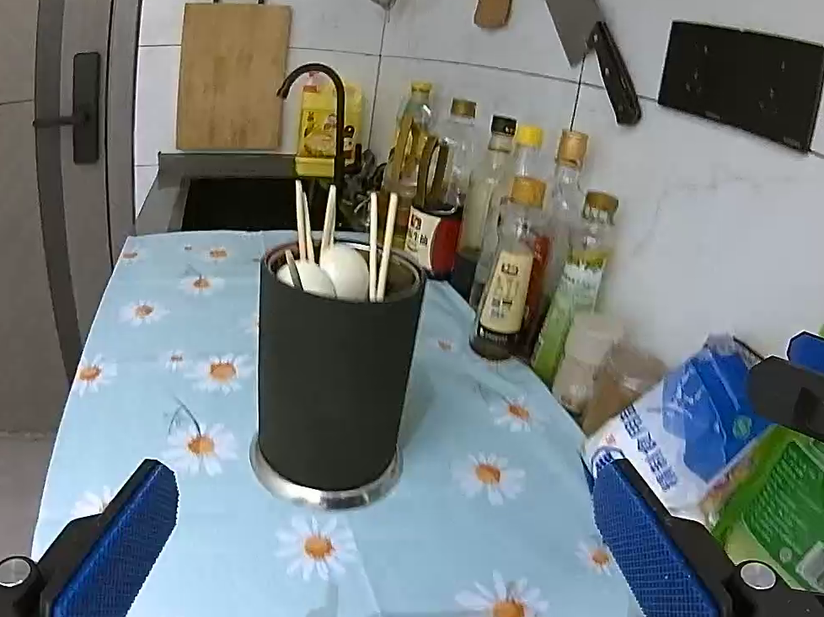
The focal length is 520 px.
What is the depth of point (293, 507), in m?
0.353
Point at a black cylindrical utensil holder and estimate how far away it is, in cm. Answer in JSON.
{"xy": [333, 375], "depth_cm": 31.0}
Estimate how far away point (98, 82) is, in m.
1.014
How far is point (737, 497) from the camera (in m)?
0.319
